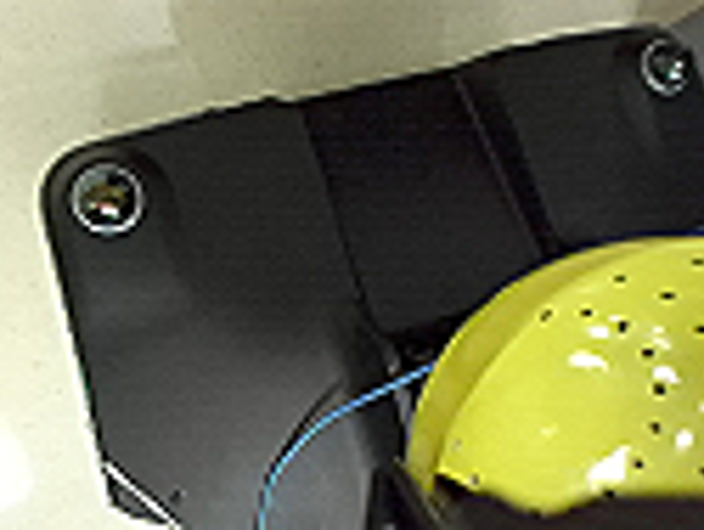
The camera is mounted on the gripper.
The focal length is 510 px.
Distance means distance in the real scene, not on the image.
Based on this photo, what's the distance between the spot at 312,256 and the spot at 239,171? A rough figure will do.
Straight line: 0.09 m.

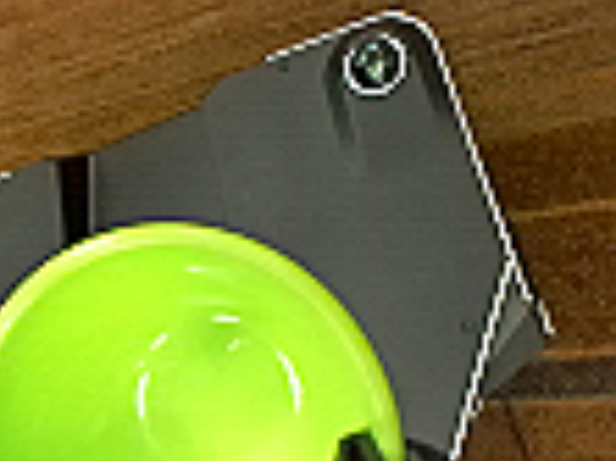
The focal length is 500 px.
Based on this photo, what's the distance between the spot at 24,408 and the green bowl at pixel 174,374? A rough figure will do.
Straight line: 0.05 m.

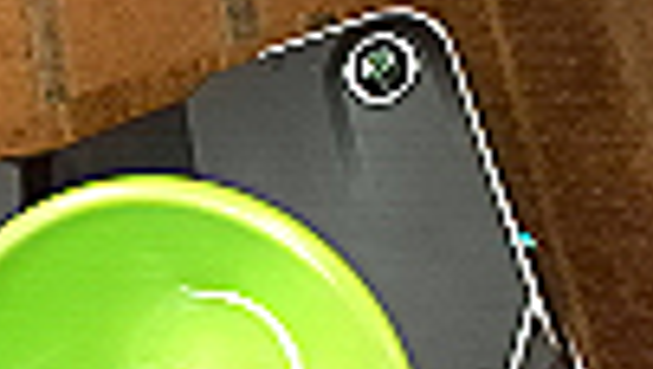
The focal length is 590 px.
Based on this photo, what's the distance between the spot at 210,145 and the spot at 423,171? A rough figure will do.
Straight line: 0.18 m.

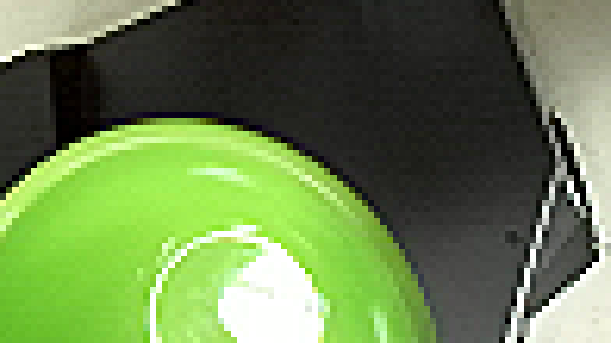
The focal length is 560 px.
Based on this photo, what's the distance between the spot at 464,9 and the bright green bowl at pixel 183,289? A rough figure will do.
Straight line: 0.31 m.

